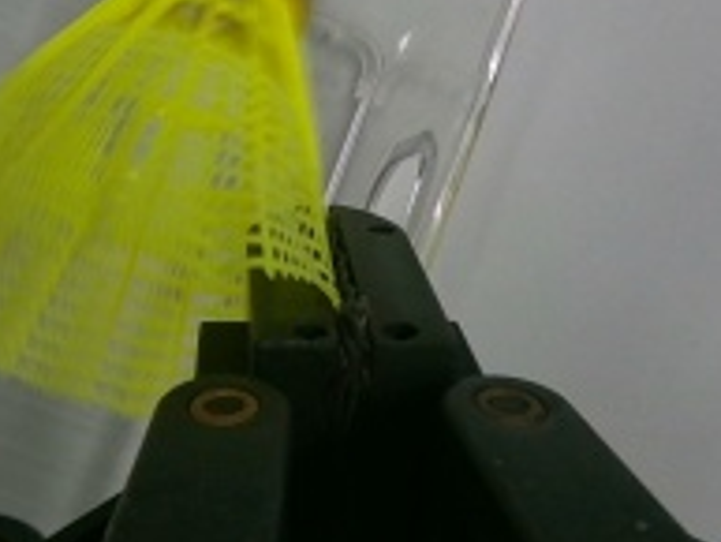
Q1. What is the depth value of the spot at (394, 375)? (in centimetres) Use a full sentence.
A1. In camera coordinates, the spot at (394, 375) has a depth of 8.3 cm.

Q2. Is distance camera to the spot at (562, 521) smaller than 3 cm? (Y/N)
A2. N

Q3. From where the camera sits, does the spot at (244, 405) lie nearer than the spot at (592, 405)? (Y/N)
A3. Y

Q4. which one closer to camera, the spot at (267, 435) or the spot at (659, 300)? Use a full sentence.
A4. Out of the spot at (267, 435) and the spot at (659, 300), closest to the camera is the spot at (267, 435).

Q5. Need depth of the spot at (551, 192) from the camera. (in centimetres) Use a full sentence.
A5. The z-distance from the camera to the spot at (551, 192) is 20.0 cm.

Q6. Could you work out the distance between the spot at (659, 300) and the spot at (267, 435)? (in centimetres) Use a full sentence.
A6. The actual distance between the spot at (659, 300) and the spot at (267, 435) is close to 15.7 cm.

